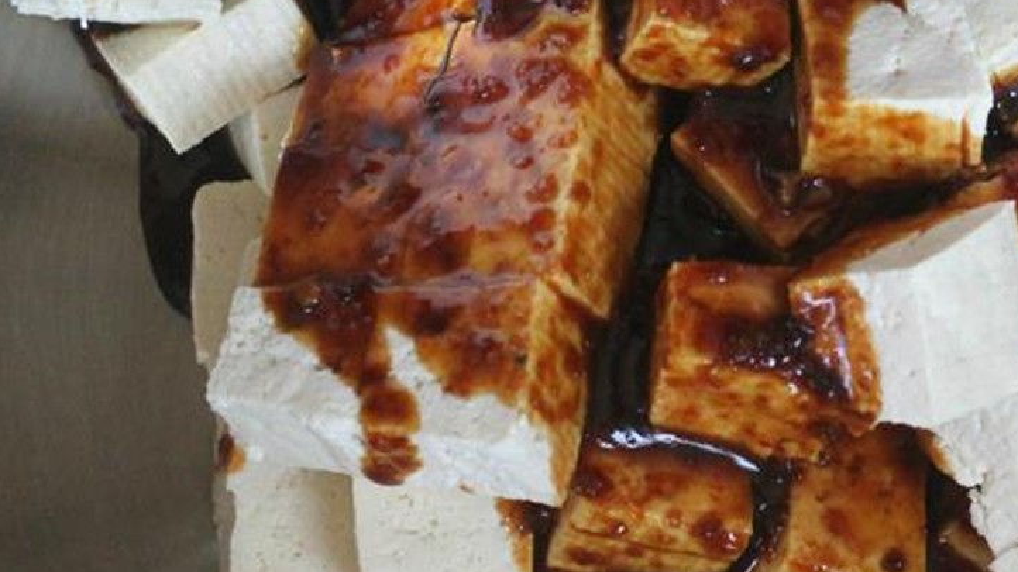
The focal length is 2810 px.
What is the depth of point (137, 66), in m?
0.320
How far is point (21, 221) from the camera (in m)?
0.318
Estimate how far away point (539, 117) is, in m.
0.311
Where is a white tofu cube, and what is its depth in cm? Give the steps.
Location: (446, 421)
Endpoints: (210, 386), (580, 402)
Span in the image = √((580 − 210)² + (402 − 386)²) = 370 px
Real span ≈ 4.0 cm
Distance from the camera = focal length × real span ÷ span in the image = 2810 × 4.0 ÷ 370 = 30.4 cm
